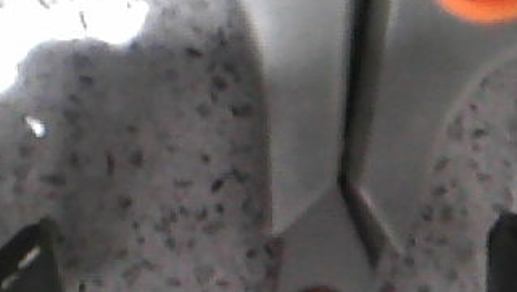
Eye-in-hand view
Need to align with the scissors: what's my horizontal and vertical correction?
Right 12 millimeters, up 26 millimeters.

